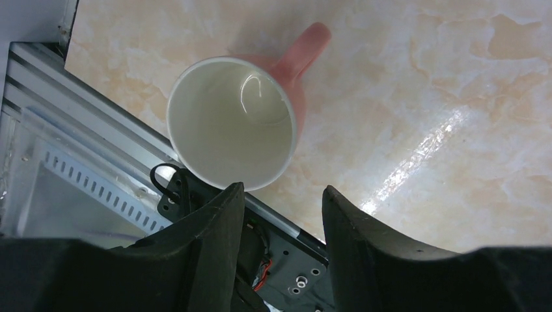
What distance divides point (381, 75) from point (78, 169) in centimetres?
35.3

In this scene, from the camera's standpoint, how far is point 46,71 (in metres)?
0.295

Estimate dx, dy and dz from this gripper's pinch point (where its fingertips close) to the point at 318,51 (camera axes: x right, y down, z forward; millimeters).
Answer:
(21, -78, 6)

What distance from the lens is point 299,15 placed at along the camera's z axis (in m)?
0.227

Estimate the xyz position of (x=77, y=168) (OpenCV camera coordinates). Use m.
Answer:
(-0.244, 0.015, 0.334)

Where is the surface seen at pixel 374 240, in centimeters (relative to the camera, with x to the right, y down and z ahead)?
(2.6, 2.3, 7.8)

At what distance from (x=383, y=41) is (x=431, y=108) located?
0.229 ft

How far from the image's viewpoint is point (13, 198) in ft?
1.235

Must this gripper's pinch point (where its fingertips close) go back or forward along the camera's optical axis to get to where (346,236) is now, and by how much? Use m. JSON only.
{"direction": "back", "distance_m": 0.057}

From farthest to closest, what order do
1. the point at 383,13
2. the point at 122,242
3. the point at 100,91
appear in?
the point at 122,242 → the point at 100,91 → the point at 383,13

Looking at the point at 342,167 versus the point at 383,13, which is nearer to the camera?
the point at 383,13

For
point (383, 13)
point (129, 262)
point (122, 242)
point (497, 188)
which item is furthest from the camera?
point (122, 242)

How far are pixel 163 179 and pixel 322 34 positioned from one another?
242 mm

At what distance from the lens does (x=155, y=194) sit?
324 mm

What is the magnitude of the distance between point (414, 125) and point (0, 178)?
0.501m

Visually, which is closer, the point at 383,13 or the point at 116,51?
the point at 383,13

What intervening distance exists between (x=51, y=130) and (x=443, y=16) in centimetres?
40.8

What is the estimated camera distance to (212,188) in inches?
12.11

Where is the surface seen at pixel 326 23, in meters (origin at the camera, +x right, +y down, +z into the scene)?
(0.037, -0.107, 0.225)

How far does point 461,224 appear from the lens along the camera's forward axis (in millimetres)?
269

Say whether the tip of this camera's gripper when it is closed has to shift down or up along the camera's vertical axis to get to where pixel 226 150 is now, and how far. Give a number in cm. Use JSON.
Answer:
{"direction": "up", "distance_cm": 2.3}

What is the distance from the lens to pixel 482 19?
0.666ft

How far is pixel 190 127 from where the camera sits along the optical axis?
18.4 cm

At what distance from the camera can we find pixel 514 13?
0.650 feet

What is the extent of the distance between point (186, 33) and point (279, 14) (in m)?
0.086

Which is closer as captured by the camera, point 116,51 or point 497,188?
point 497,188

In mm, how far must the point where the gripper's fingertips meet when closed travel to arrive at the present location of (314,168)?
132
